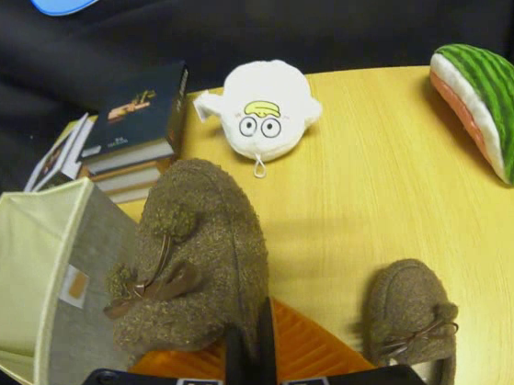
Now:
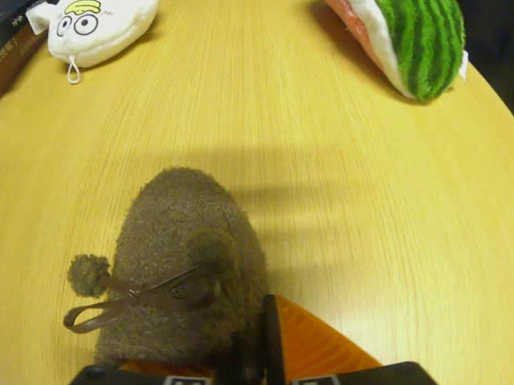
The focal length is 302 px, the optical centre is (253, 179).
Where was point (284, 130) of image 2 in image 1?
[439, 218]
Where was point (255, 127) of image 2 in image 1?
[421, 217]
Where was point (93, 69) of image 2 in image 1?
[272, 163]
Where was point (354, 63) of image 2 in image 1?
[471, 157]
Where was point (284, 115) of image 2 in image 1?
[437, 206]
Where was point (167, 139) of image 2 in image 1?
[366, 228]
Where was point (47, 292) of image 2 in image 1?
hidden
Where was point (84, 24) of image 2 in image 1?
[269, 127]
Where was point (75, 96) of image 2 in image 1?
[266, 189]
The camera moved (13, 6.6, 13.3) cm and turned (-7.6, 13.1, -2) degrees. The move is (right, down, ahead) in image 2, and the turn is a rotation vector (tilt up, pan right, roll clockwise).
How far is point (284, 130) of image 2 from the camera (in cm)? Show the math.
Match in image 1: (439, 218)
Lens distortion: too large to triangulate
Depth by eye ≈ 25.5 cm
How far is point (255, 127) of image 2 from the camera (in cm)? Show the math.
Match in image 1: (421, 217)
Lens distortion: too large to triangulate
Depth by eye ≈ 25.8 cm
